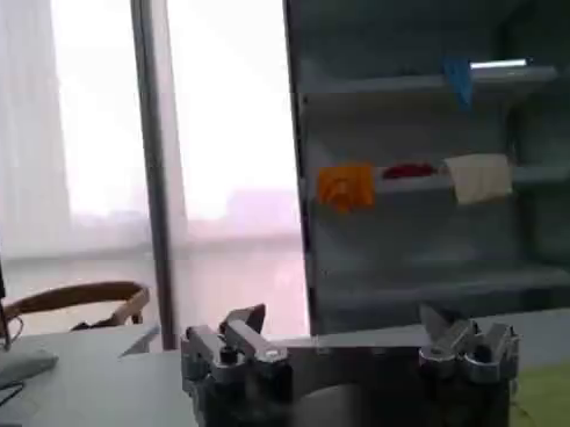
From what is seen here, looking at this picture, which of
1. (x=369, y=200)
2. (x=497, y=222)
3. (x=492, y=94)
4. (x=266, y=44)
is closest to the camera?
(x=369, y=200)

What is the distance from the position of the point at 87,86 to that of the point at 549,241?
6.982 feet

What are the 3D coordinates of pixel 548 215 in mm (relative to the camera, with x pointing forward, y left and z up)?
(1358, -999, -6)

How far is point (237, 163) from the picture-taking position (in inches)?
72.04

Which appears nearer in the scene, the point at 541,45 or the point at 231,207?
the point at 541,45

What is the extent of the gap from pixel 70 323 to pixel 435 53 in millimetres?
2000

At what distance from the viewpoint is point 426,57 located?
1.61 meters

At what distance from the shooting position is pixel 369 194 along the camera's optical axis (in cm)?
120.2

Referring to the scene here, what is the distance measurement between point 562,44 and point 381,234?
0.92 m

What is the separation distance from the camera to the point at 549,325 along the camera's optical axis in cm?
60.2

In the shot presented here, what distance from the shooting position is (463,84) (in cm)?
121.3

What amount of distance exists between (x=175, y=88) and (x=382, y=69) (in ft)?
3.16

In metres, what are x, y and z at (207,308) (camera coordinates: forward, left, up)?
(1.848, 0.363, -0.448)

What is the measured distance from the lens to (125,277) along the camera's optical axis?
1894mm

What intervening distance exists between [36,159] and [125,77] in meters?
0.57

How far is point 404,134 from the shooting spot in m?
1.60

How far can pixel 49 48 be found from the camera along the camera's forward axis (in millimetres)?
1906

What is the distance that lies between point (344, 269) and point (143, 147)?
1105 millimetres

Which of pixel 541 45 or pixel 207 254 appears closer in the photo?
pixel 541 45

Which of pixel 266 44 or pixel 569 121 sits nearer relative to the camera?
pixel 569 121

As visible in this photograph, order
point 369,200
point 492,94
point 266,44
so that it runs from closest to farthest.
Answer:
point 369,200, point 492,94, point 266,44

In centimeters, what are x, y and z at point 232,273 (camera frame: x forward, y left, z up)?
(183.6, 24.1, -28.2)

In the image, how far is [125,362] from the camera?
0.68m
